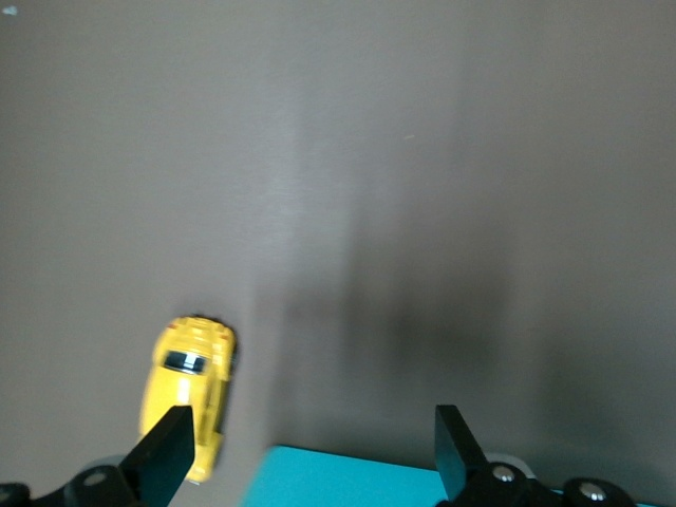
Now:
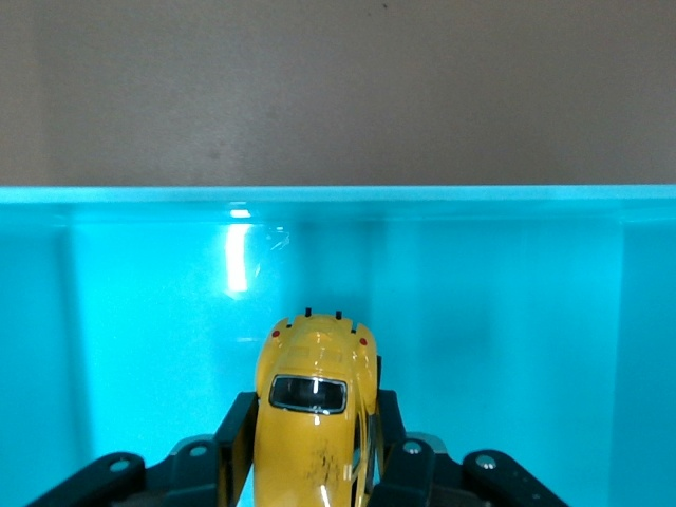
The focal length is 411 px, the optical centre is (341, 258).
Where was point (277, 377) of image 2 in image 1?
moved
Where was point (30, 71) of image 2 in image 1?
[276, 345]
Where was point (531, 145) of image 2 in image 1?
[633, 453]
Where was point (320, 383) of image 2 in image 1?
moved
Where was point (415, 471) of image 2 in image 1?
on the gripper
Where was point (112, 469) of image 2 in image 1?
on the gripper
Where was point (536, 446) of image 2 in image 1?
out of view
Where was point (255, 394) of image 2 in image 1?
on the gripper
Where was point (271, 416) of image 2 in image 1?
moved
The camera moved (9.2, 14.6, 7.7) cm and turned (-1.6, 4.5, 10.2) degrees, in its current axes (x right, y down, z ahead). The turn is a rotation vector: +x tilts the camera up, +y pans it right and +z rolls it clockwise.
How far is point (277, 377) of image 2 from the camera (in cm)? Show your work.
Same point in image 1: it moved, so can't triangulate
Depth by eye ~ 14.3 cm
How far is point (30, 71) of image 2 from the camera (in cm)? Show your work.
Same point in image 1: (276, 345)
Lens distortion: small
Corrected for the turn = (276, 345) rotated by (1.6, -4.5, -10.2) degrees = (259, 347)
Parallax in y = 347 - 71 = 276 px
Pixels from centre = 347 - 258 = 89 px
Depth = (focal length * move down - pixels from centre * move ahead) / parallax = (411 * 14.6 - 89 * 7.7) / 276 = (6000.6 - 685.3) / 276 = 5315.3 / 276 = 19.3 cm
